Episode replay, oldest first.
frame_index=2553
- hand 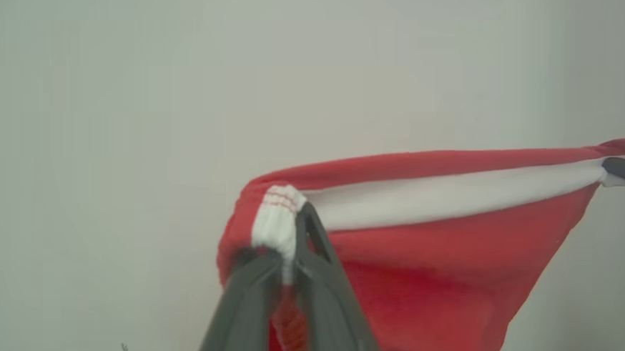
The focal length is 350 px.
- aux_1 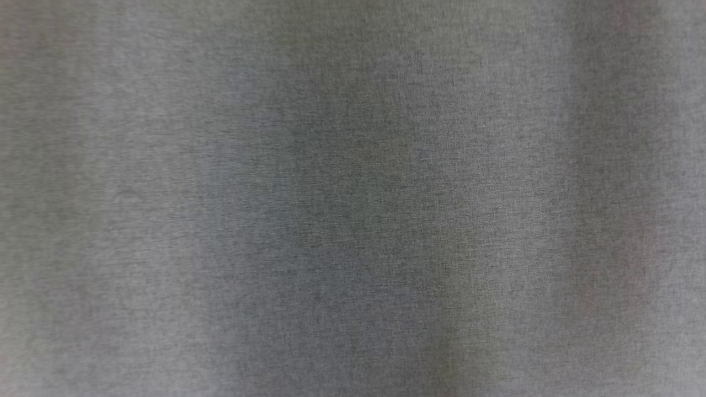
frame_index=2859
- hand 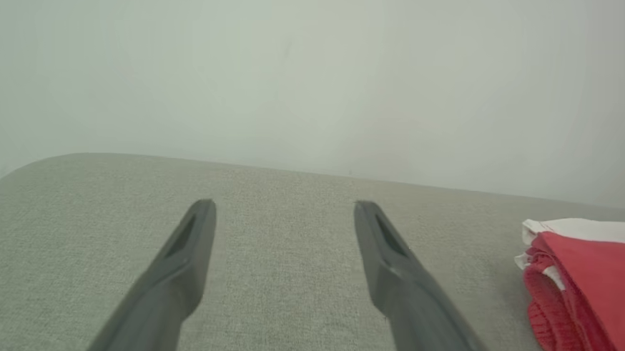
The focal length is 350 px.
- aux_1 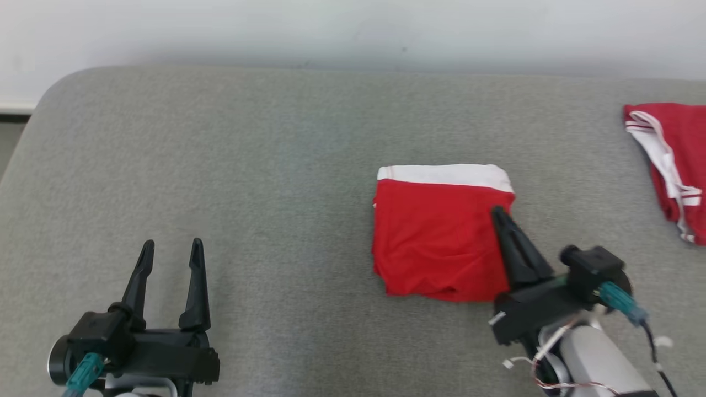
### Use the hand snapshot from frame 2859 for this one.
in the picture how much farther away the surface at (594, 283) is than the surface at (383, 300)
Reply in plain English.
Roughly 14.8 centimetres farther from the camera.

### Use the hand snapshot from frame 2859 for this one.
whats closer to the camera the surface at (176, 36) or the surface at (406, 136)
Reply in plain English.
The surface at (176, 36) is the nearer one.

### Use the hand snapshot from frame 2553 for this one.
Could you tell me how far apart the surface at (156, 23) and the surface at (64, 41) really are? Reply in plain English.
It's about 7.5 centimetres.

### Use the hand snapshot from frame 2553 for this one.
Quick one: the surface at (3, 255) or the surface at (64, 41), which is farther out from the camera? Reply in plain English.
That would be the surface at (64, 41).

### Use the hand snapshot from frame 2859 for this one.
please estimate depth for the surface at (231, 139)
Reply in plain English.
Depth: 60.4 centimetres.

